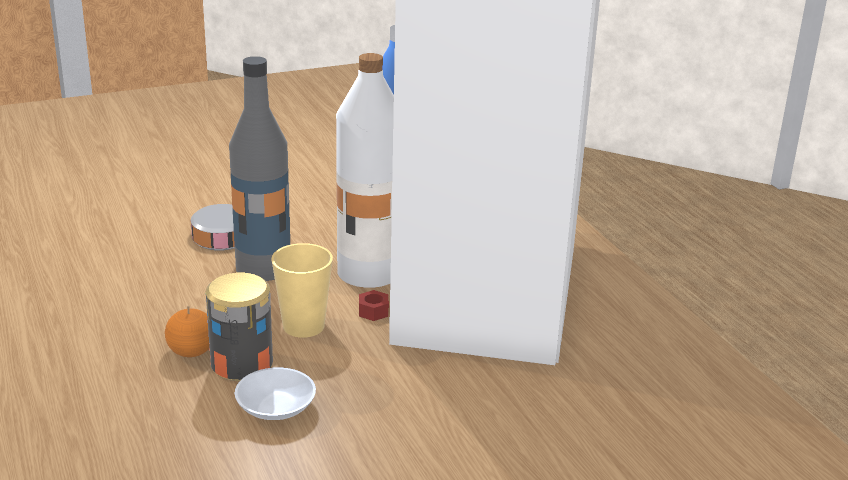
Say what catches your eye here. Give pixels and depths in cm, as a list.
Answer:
- nut [373,305]: 148.1 cm

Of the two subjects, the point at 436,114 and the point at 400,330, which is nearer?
the point at 436,114

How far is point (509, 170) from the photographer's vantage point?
1299mm

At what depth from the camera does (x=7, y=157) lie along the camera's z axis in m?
1.89

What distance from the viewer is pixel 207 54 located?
14.703ft

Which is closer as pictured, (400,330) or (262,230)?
(400,330)

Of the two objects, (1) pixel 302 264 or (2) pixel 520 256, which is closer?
(2) pixel 520 256

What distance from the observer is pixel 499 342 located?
141.0cm

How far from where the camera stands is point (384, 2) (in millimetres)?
4057

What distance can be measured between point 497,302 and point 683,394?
0.24 m

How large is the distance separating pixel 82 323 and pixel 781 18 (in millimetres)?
2665

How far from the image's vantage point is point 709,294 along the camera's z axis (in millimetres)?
3130

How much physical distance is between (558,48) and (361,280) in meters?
0.48

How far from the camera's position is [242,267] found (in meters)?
1.56

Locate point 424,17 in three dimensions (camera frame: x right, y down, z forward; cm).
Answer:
(0.1, -23.8, 123.3)

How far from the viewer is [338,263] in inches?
61.98

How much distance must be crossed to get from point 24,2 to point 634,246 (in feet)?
5.84

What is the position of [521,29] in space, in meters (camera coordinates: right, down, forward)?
(0.103, -0.222, 1.220)
